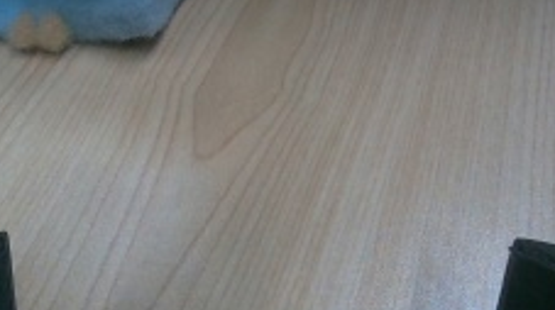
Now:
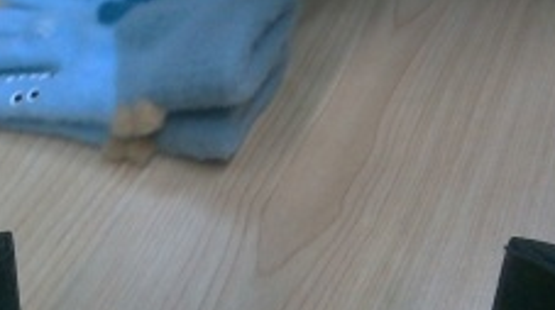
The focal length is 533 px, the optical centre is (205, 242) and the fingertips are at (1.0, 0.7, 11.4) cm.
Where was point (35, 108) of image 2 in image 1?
out of view
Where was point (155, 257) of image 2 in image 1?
[77, 150]
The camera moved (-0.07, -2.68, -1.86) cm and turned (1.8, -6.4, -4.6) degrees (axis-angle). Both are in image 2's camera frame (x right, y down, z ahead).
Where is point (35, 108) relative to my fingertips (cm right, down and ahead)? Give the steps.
Match in image 1: out of view, so can't triangulate
Estimated depth ≈ 18.9 cm
Right of the camera = (x − centre x) × depth / focal length = (35 − 205) × 18.9 / 533 = -6.0 cm
Down from the camera = (y − centre y) × depth / focal length = (108 − 242) × 18.9 / 533 = -4.8 cm
From the fingertips = (right, down, depth) − fingertips = (-6.0, -4.8, 18.9) − (1.0, 0.7, 11.4) = (-7.0, -5.5, 7.5) cm
Between the fingers? no
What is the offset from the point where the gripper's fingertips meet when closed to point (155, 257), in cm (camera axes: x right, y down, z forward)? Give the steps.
Match in image 1: (77, 150)
Lens distortion: small
With the camera's turn undone = (77, 150) rotated by (-1.8, 6.4, 4.6) degrees = (146, 161)
Parallax in y = 161 − 257 = -96 px
Pixels from centre = 161 − 242 = -81 px
Depth = (focal length × move down − pixels from centre × move ahead) / parallax = (533 × (-2.68) − (-81) × (-1.86)) / (-96) = (-1428.44 − 150.66) / (-96) = -1579.1 / (-96) = 16.4 cm
Right of the camera = (x − centre x) × depth / focal length = (155 − 205) × 16.4 / 533 = -1.5 cm
Down from the camera = (y − centre y) × depth / focal length = (257 − 242) × 16.4 / 533 = 0.5 cm
From the fingertips = (right, down, depth) − fingertips = (-1.5, 0.5, 16.4) − (1.0, 0.7, 11.4) = (-2.5, -0.2, 5.0) cm
Between the fingers? no
